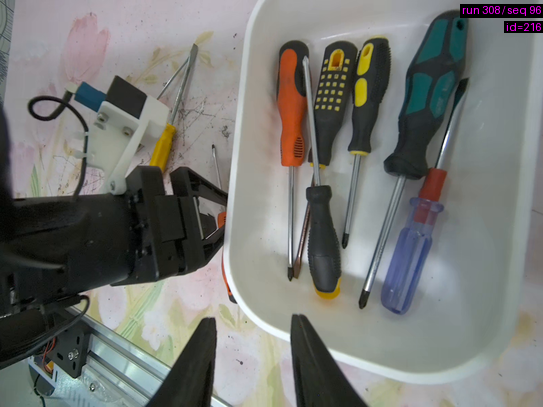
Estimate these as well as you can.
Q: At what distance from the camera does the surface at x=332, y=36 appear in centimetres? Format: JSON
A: {"answer_cm": 20.7}
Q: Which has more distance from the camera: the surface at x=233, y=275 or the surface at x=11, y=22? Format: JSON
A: {"answer": "surface at x=11, y=22"}
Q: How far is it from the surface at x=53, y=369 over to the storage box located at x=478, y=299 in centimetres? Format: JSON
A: {"answer_cm": 52.7}
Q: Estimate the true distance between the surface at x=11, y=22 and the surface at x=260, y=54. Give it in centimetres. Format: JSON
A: {"answer_cm": 65.6}
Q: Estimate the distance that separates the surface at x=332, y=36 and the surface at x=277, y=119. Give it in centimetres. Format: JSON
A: {"answer_cm": 8.3}
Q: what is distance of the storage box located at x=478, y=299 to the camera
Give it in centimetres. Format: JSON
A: {"answer_cm": 14.6}
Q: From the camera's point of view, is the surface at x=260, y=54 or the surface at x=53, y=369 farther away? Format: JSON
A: {"answer": "surface at x=53, y=369"}
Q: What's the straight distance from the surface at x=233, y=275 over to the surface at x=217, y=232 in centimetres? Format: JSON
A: {"answer_cm": 3.3}
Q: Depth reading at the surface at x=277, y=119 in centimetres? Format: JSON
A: {"answer_cm": 21.6}
